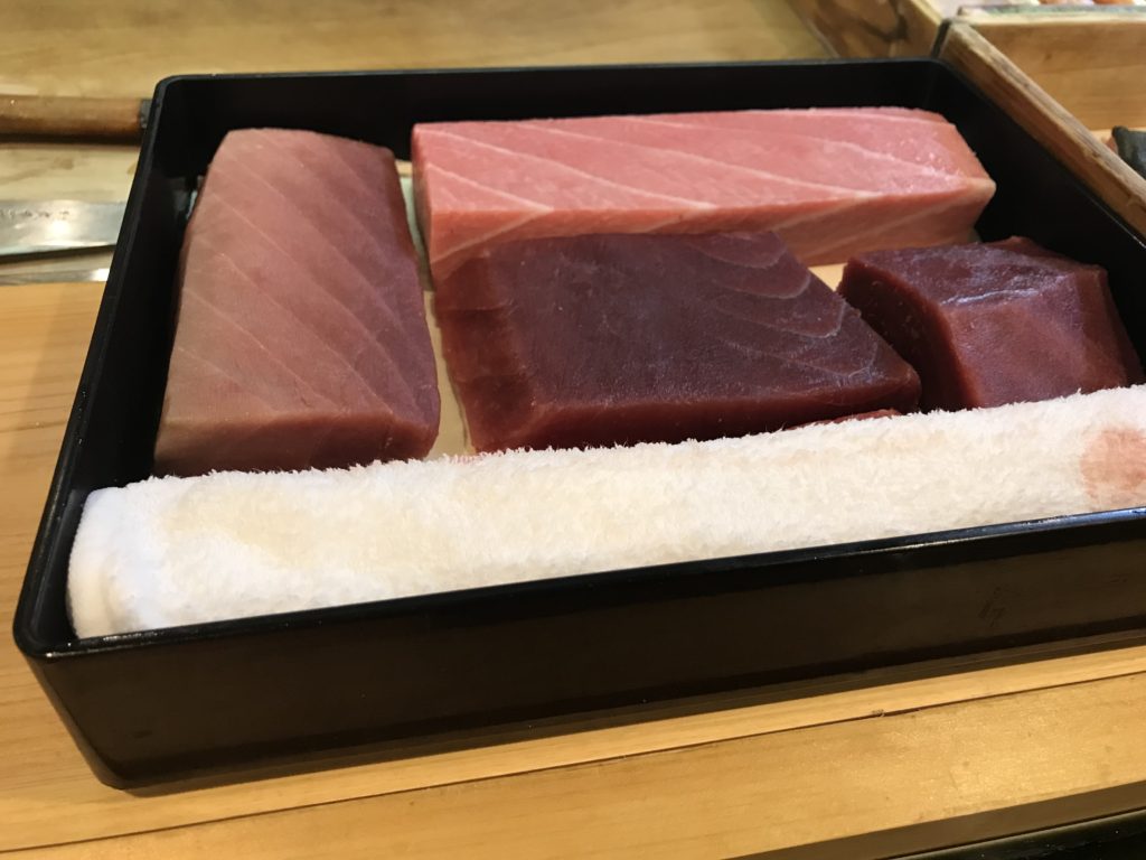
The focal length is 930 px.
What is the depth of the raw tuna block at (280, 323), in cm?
33.4
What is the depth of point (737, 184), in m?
0.376
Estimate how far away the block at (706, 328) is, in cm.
33.4
